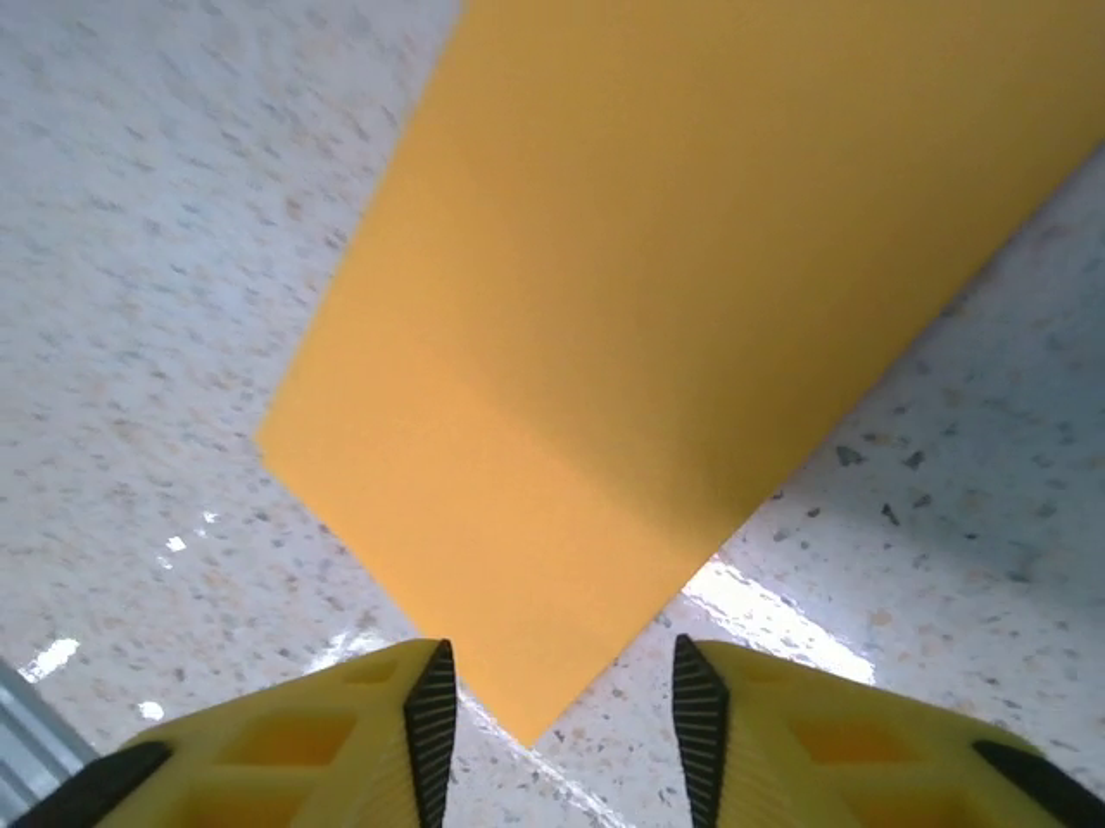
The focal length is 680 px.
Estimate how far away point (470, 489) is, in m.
0.144
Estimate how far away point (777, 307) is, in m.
0.113
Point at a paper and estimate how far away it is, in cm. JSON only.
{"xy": [658, 232], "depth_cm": 11.8}
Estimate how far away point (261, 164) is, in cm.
14.9
